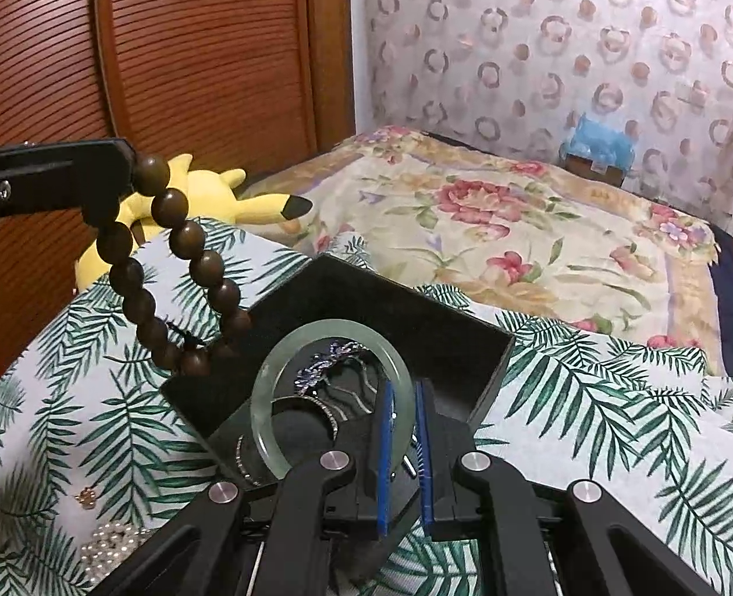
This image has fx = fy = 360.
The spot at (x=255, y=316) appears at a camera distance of 19.4 cm.
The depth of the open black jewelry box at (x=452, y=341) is 18.3 cm.
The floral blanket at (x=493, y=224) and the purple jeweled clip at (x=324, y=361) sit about 76.7 cm from each other.
